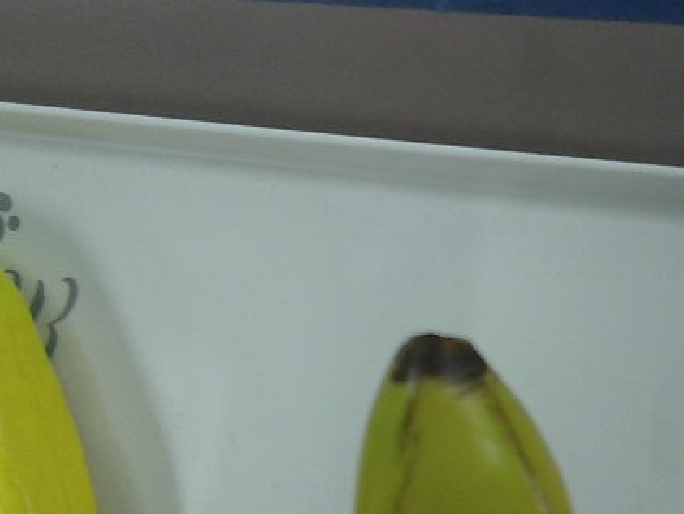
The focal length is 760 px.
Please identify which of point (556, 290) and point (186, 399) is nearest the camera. point (556, 290)
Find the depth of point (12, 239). 267 millimeters
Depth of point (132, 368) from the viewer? 253 millimeters
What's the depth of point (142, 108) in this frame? 257 millimeters
